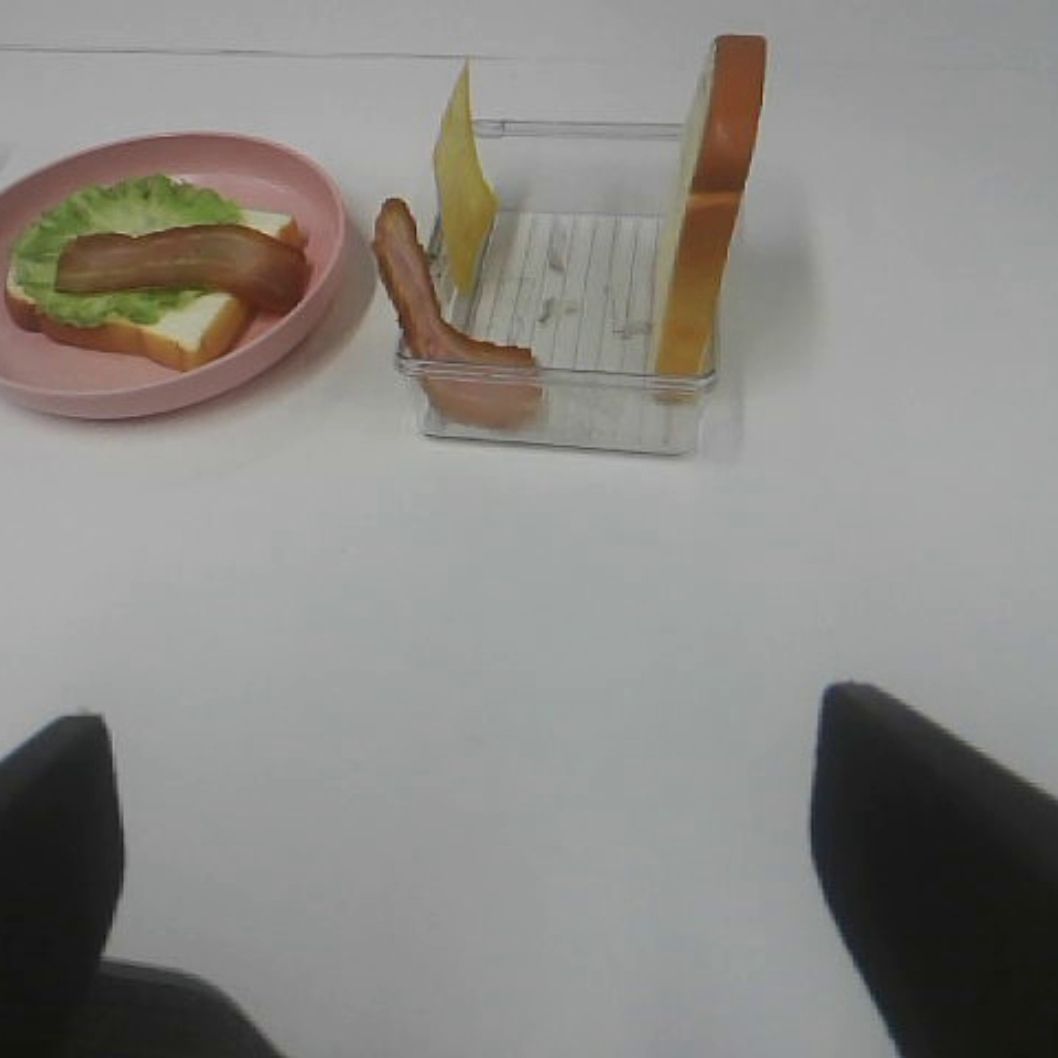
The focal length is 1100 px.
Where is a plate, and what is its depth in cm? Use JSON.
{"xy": [47, 375], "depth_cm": 52.8}
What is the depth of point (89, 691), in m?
0.418
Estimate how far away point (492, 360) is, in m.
0.468
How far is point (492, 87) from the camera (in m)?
0.682
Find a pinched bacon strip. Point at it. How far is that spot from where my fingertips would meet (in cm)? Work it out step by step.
Where the fingertips would meet: at (449, 773), depth ~ 12.0 cm
Pinched bacon strip: at (234, 258), depth ~ 53.5 cm
Ahead = object depth - fingertip depth = 53.5 - 12.0 = 41.5 cm
Right of the fingertips ~ -10.3 cm
Down from the fingertips ~ -14.2 cm
Distance = sqrt(ahead**2 + right**2 + down**2) = sqrt(41.5**2 + (-10.3)**2 + (-14.2)**2) = 45.1 cm
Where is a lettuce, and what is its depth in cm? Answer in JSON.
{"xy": [146, 203], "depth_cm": 58.1}
